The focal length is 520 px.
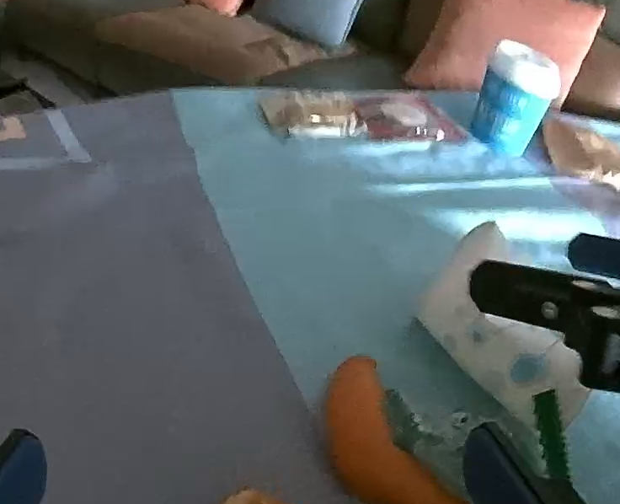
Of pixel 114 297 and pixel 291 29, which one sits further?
pixel 291 29

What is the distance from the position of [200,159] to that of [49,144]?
85 millimetres

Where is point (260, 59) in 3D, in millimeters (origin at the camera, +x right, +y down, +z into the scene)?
(-114, -482, 1228)

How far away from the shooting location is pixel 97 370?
0.159 metres

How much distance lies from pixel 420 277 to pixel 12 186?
20.1cm

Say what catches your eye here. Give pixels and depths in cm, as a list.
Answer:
- blue tablecloth [48, 261]: 19.1 cm

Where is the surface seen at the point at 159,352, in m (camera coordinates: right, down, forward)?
(-0.052, 0.035, 0.171)

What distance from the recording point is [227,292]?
200 millimetres

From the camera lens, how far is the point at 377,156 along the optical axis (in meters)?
0.314

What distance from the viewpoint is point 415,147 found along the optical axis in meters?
0.334

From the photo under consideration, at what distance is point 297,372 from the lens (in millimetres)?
178

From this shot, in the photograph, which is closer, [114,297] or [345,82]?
[114,297]

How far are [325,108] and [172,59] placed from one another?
3.690 feet

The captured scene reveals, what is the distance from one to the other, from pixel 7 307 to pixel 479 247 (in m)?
0.185

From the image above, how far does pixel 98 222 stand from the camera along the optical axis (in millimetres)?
214

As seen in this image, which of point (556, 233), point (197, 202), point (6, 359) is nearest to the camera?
point (6, 359)

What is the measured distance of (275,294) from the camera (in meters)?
0.205

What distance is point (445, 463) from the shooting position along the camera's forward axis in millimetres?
142
